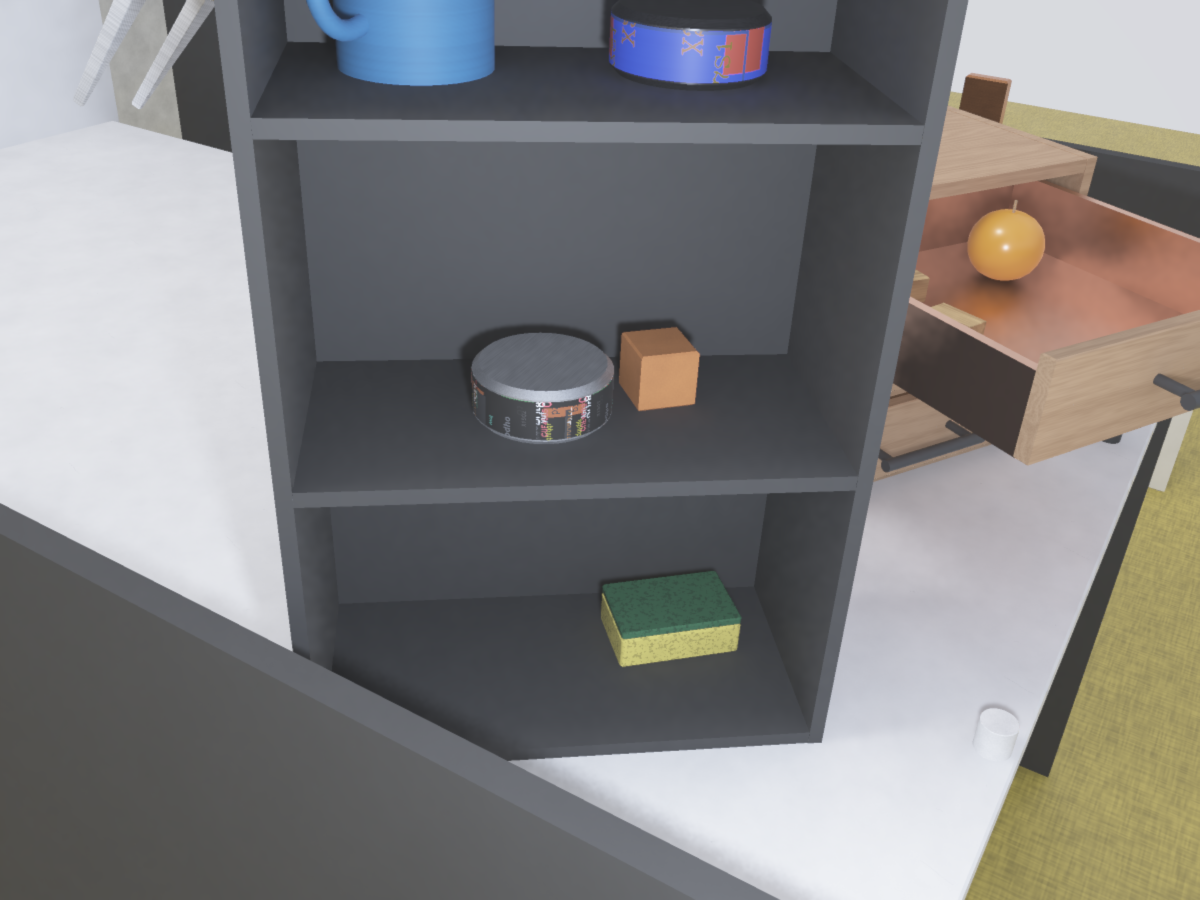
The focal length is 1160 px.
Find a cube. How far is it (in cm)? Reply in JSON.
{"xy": [658, 368], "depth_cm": 70.1}
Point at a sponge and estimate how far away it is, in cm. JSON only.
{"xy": [669, 618], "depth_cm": 80.8}
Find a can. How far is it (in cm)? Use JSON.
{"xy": [542, 388], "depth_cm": 66.0}
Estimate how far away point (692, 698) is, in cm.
78.6
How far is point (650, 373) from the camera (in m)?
0.70
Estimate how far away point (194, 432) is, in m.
1.07
